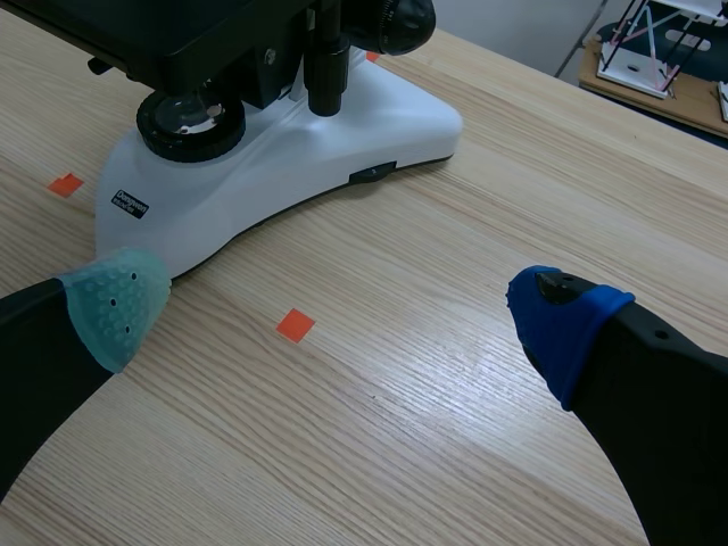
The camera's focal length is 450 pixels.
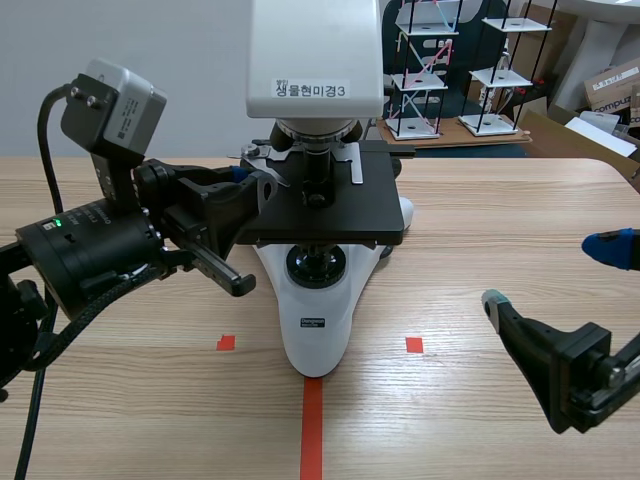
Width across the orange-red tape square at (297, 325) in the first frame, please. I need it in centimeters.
1.9
